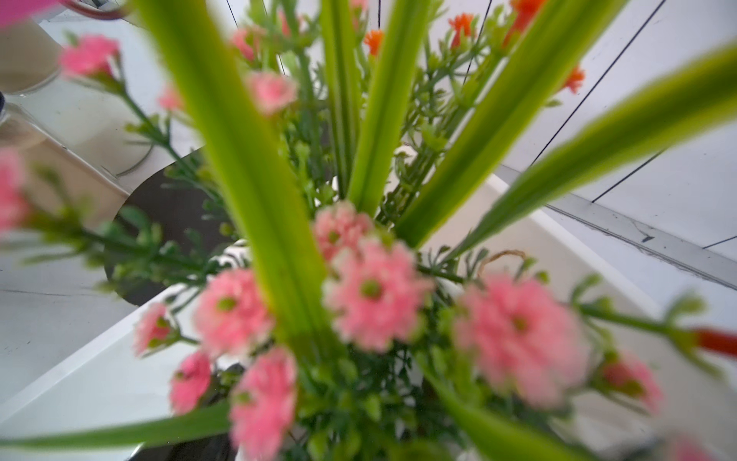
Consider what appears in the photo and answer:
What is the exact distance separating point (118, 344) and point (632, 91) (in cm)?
30.0

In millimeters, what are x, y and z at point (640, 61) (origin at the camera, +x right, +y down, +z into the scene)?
(157, -88, 144)

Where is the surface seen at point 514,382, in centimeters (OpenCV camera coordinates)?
(3.1, 2.8, 5.1)

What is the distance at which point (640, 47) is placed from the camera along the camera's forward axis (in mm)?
140

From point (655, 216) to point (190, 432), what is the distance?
307mm

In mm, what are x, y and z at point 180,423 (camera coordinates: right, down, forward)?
(-43, 43, 62)

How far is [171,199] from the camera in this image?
0.208m

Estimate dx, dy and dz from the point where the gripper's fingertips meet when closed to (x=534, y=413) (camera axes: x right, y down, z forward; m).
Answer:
(0.042, -0.009, -0.032)

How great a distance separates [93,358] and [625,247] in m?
0.324

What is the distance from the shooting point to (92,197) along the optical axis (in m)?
0.185

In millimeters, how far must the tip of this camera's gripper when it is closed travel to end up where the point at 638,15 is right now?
213

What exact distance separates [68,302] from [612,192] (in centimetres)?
42.4

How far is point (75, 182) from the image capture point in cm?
18.0

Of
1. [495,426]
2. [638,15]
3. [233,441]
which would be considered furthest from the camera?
[638,15]

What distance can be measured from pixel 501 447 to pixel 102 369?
0.521 feet

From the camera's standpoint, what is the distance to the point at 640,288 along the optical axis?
17.8 centimetres

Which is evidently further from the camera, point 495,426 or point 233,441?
point 233,441

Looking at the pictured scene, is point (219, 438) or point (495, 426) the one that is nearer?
point (495, 426)

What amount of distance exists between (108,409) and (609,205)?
0.361m

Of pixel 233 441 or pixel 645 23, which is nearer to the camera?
pixel 233 441

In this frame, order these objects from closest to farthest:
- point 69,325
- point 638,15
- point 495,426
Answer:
point 495,426 → point 638,15 → point 69,325

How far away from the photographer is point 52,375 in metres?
0.105

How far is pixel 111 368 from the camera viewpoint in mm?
119

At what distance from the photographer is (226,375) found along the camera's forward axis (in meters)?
0.069

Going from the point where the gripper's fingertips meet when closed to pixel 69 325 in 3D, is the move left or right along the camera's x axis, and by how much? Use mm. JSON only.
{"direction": "left", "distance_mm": 209}

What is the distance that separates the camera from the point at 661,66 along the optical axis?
5.54 inches

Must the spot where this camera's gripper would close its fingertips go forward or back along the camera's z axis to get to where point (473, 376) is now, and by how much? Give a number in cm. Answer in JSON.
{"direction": "back", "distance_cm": 3.8}
